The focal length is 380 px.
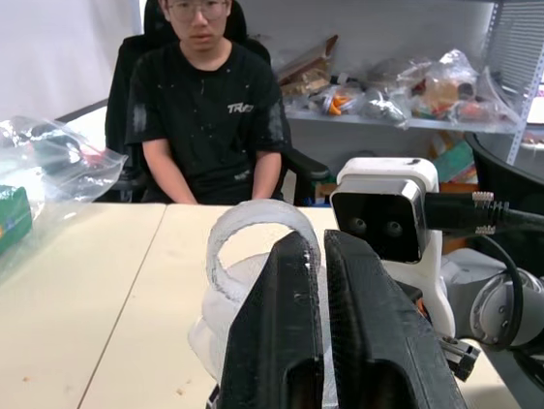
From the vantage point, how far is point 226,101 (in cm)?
103.6

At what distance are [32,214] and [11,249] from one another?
5.1 cm

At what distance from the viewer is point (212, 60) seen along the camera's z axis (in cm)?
102.0

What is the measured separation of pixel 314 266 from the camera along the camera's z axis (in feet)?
0.282

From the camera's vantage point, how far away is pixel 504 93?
1.480 metres

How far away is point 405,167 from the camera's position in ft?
0.570

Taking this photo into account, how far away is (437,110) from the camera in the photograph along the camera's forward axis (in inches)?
56.73

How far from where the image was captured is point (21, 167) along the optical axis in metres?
0.503

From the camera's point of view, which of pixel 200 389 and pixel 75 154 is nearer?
pixel 200 389

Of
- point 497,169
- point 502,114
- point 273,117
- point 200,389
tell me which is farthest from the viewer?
point 502,114

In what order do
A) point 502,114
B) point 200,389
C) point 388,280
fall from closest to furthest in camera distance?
point 388,280 < point 200,389 < point 502,114

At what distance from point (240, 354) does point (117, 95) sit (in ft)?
3.925

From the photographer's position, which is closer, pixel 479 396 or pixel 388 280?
pixel 388 280

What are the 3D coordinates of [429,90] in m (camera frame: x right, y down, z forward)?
(0.588, -0.426, 1.421)

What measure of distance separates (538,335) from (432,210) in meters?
0.191

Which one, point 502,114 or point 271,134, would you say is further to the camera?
point 502,114

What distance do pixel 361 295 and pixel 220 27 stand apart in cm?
103.9

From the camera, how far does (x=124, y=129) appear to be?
43.64 inches

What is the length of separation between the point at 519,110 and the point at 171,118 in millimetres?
1290

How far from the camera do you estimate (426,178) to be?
168 millimetres

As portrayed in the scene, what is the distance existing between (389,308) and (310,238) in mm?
36

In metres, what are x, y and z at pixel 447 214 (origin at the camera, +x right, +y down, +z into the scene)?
(0.076, 0.004, 0.163)

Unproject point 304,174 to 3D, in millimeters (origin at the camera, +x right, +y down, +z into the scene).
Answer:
(91, -82, 1071)
